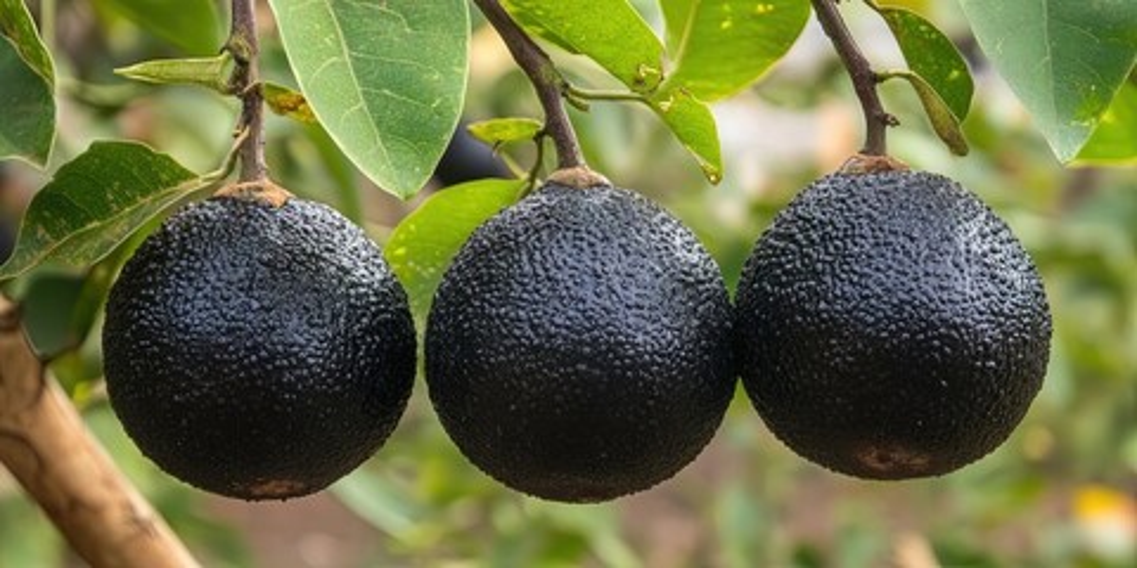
Estimate the distance between the camera and the fruit calyx at (x=257, y=192).
0.704 metres or so.
Estimate the distance between the camera and the point at (x=638, y=221).
0.701 metres or so.
Estimate the distance between the camera and the green leaf at (x=444, y=233).
0.783 metres or so.
Estimate the distance between the camera and the round black fruit at (x=581, y=346).
0.675 metres or so.
Estimate the distance between the camera and the point at (x=418, y=34).
0.687 metres or so.
Estimate the distance between the camera and the point at (x=138, y=292).
0.694 metres or so.
Distance of the point at (x=271, y=294) from the lens?
0.685 metres.
How far is the fruit calyx at (x=257, y=192) to the green leaf at (x=444, y=233)?
approx 0.089 metres
